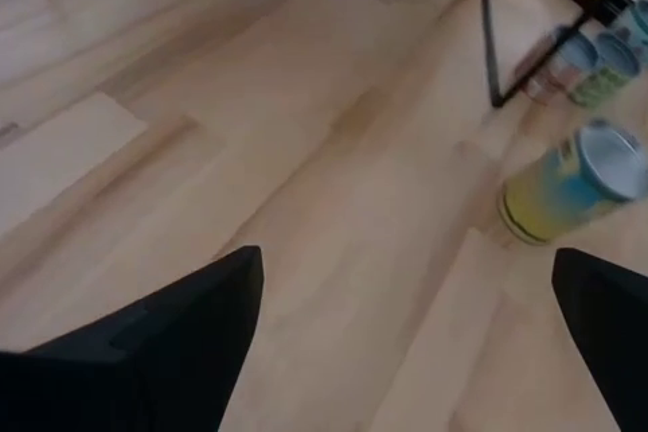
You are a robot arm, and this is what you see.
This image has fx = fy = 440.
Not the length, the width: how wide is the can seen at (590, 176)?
approx. 6 centimetres
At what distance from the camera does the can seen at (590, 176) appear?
approx. 30 centimetres
